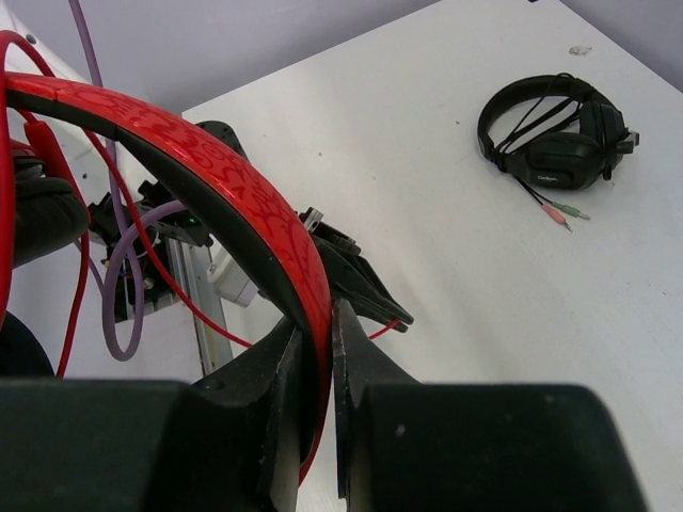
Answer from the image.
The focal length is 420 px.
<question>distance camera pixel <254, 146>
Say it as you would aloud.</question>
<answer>Seven hundred six millimetres.</answer>
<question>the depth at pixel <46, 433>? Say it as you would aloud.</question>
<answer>Thirty-one millimetres.</answer>
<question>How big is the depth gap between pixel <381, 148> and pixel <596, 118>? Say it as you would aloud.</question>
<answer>One hundred forty-nine millimetres.</answer>
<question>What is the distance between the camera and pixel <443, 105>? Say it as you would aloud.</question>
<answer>Six hundred fifty-eight millimetres.</answer>
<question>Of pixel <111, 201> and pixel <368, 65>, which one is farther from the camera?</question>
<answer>Pixel <368, 65>.</answer>
